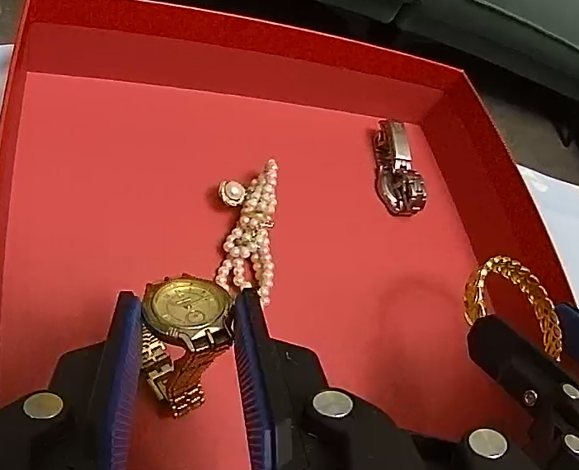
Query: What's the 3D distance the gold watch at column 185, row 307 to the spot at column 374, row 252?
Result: Measured in 3D, the distance from the gold watch at column 185, row 307 to the spot at column 374, row 252 is 13.9 cm.
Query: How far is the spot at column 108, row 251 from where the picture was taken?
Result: The depth of the spot at column 108, row 251 is 18.6 cm.
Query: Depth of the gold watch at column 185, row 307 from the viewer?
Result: The camera sees the gold watch at column 185, row 307 at a depth of 12.3 cm.
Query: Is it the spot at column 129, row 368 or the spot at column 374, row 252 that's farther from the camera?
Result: Of the spot at column 129, row 368 and the spot at column 374, row 252, the one sitting further away is the spot at column 374, row 252.
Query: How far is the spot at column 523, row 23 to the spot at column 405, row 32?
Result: In the real scene, the spot at column 523, row 23 and the spot at column 405, row 32 are separated by 23.3 cm, point to point.
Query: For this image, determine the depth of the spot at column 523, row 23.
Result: The camera is separated from the spot at column 523, row 23 by 80.8 cm.
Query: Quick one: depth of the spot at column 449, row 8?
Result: In camera coordinates, the spot at column 449, row 8 has a depth of 79.5 cm.
